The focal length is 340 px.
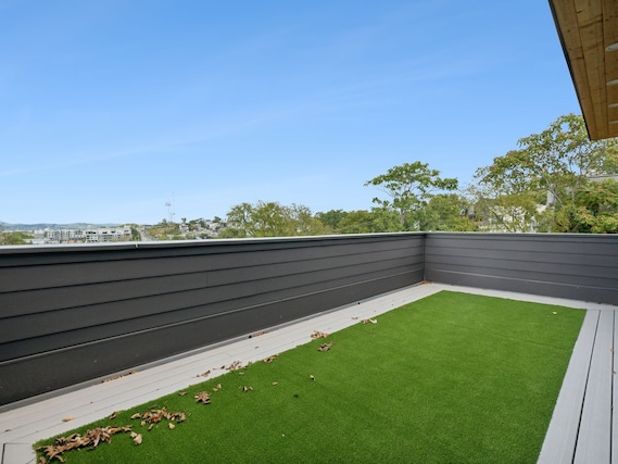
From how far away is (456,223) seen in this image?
29.3ft

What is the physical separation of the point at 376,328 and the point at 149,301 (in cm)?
216

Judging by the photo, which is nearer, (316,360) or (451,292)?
(316,360)

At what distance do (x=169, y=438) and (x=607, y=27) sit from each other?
11.6ft

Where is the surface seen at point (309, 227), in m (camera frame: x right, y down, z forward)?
(0.00, -0.08, 6.07)

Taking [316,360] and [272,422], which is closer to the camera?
[272,422]

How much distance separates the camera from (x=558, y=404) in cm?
205

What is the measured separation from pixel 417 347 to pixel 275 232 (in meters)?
2.97

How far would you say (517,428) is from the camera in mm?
1795

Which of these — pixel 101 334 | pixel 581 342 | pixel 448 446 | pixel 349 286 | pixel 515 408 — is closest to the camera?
pixel 448 446

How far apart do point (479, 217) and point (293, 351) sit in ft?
25.9

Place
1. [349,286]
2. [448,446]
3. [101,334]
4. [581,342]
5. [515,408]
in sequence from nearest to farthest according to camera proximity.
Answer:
[448,446]
[515,408]
[101,334]
[581,342]
[349,286]

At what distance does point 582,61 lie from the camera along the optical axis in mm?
2666

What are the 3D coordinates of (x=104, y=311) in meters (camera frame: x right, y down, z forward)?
(-1.43, 0.56, 2.45)

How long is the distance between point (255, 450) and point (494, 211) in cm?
909

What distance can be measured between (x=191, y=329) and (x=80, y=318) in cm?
83

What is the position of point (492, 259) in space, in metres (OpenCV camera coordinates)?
(2.92, 0.43, 5.42)

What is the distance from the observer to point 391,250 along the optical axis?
17.4 ft

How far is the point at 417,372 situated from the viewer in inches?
98.5

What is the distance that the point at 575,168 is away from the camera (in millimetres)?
8863

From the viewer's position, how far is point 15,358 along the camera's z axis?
2118 millimetres

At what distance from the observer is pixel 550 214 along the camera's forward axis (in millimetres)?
8569
